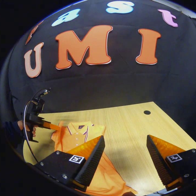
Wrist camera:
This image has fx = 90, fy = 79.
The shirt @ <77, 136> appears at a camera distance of 42.9 cm.
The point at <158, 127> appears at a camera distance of 39.0 cm.
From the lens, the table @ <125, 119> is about 51.5 cm away.
